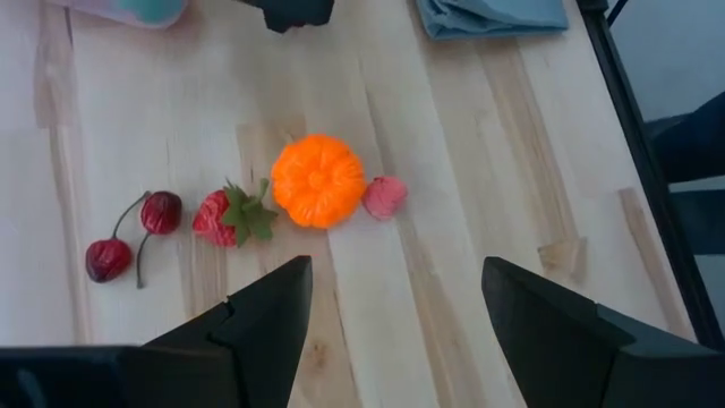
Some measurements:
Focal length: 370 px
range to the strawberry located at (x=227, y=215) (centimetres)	18.8
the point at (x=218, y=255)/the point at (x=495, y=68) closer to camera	point at (x=218, y=255)
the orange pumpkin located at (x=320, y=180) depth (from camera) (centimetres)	19.4
